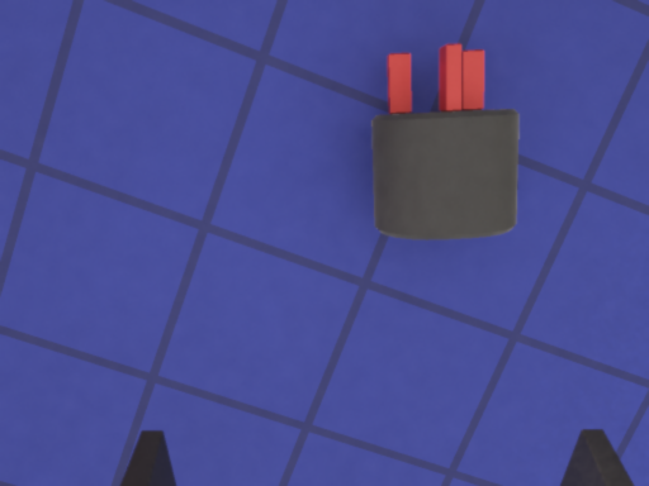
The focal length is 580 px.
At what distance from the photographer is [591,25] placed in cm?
18.3

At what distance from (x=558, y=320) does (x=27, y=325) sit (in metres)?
0.180

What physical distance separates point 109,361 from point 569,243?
0.527ft

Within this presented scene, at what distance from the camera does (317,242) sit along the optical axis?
0.193 meters

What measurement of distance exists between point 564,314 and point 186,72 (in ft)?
0.490

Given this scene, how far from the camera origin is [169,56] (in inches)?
7.02

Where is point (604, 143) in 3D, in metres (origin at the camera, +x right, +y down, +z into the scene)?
(0.091, -0.032, 0.191)

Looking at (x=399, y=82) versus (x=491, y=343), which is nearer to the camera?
(x=399, y=82)

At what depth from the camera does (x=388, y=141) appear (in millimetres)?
159

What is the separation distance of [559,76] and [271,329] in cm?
12.5

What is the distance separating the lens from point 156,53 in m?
0.178

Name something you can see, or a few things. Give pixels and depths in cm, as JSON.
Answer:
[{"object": "plug", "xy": [445, 156], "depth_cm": 15.3}]

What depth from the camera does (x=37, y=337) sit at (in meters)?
0.195

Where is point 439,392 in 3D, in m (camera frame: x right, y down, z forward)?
(0.041, 0.053, 0.207)

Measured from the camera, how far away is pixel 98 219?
0.616 feet

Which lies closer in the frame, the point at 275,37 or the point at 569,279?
the point at 275,37

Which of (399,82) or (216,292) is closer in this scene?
(399,82)

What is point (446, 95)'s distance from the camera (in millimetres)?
156
